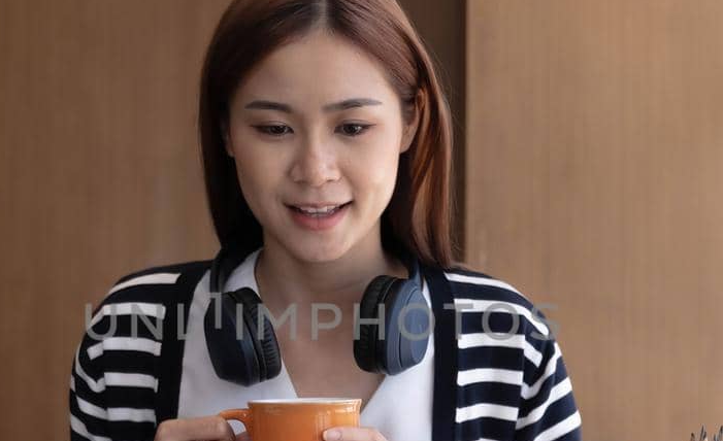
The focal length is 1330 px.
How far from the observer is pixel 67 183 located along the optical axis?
3587mm

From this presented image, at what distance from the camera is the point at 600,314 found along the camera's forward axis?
289cm

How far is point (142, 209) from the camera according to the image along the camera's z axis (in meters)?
3.58

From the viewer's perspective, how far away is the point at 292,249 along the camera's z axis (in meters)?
1.43

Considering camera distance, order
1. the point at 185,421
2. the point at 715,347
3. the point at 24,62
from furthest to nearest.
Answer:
the point at 24,62
the point at 715,347
the point at 185,421

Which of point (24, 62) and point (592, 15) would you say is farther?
point (24, 62)

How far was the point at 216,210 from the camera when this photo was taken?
1603 millimetres

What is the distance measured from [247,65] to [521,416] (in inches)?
21.0

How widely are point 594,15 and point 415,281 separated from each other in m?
1.67

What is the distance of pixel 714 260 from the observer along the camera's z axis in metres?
2.88

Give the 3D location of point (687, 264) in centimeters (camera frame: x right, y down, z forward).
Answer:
(70, 10, 289)

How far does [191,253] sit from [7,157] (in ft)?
1.84

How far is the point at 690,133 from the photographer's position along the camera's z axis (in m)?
2.90

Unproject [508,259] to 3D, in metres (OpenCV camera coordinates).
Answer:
(0.32, 0.09, 2.92)

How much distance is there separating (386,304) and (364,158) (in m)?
0.16

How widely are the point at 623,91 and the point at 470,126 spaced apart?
335 mm

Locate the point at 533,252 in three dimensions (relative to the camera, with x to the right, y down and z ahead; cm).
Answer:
(37, 7, 292)

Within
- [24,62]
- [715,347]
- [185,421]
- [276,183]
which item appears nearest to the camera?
[185,421]

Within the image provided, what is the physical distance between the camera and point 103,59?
360 centimetres

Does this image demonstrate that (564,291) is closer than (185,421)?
No

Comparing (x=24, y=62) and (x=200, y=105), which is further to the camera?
(x=24, y=62)

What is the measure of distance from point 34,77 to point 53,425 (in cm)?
94

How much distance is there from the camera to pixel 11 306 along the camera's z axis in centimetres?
357
